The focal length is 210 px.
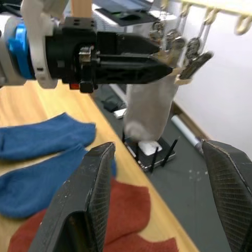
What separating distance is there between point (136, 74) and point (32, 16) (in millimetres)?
92

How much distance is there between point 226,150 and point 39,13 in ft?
0.525

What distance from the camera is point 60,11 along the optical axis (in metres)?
0.173

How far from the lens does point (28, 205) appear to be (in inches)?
11.11

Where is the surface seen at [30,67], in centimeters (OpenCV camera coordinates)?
(-8.6, -5.3, 18.9)

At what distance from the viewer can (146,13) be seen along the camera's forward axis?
3.711 ft

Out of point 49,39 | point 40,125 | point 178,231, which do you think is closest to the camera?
point 49,39

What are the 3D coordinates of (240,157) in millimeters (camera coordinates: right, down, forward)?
(42, 12, 72)

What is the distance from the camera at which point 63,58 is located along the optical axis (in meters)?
0.179

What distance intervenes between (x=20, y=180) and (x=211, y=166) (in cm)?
29.1

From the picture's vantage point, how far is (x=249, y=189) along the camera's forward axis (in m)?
0.060

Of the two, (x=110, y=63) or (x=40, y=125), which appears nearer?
(x=110, y=63)

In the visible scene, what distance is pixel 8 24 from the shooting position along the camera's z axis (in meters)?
0.172

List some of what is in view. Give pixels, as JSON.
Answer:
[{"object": "light grey sock", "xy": [148, 108]}]

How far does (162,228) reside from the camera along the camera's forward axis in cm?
27.0

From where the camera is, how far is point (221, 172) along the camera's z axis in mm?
78

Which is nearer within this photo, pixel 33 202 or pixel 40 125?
pixel 33 202

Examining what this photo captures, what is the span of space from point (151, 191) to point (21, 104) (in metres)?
0.325
